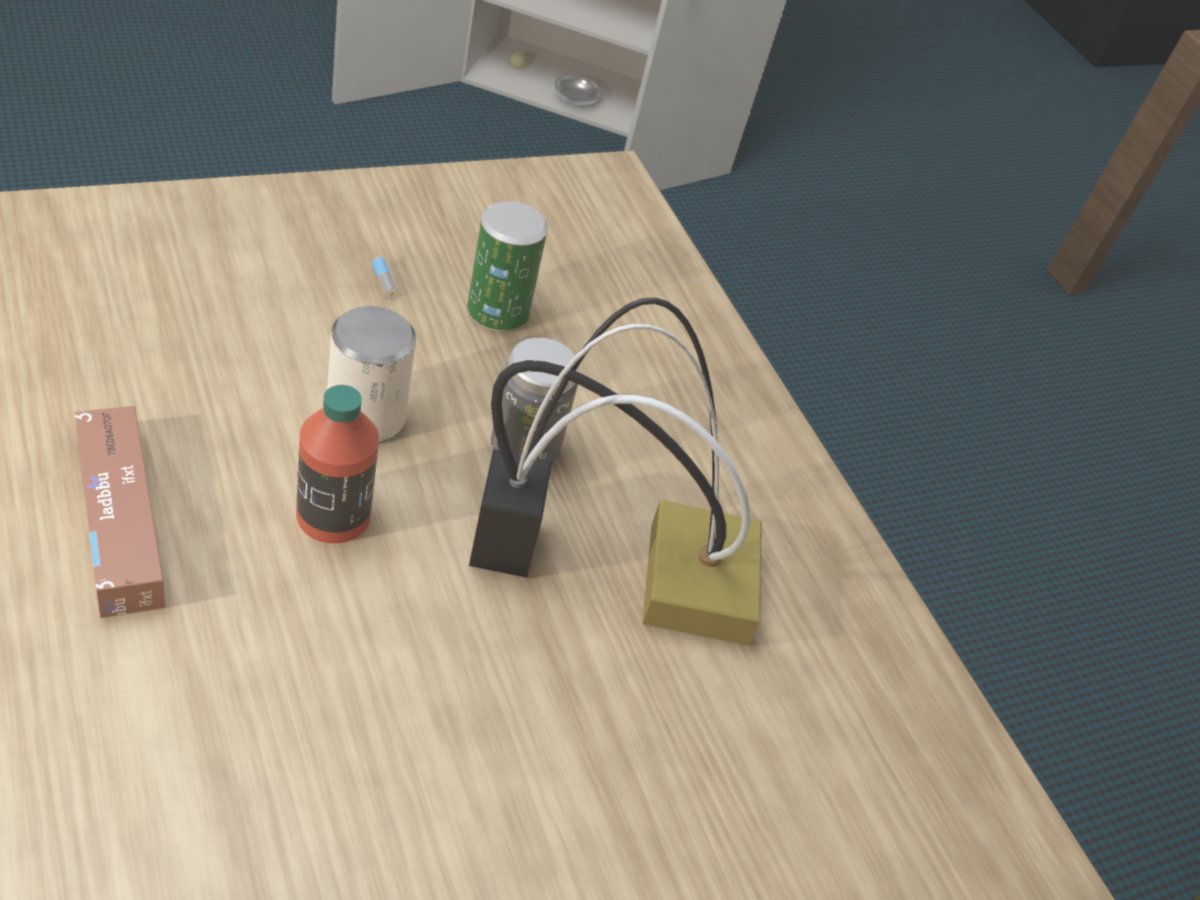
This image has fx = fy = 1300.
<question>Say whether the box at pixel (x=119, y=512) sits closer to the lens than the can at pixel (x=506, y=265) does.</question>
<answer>Yes</answer>
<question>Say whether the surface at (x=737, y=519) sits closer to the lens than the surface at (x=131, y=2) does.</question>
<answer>Yes</answer>
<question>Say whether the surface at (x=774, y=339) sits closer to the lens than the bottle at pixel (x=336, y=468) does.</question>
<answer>No</answer>
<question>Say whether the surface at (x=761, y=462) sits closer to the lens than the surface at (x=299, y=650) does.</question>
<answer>No</answer>
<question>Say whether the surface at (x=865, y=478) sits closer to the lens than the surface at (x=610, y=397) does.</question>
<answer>No</answer>
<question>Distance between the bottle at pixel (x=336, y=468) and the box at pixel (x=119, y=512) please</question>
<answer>It comes to 0.6 ft.</answer>
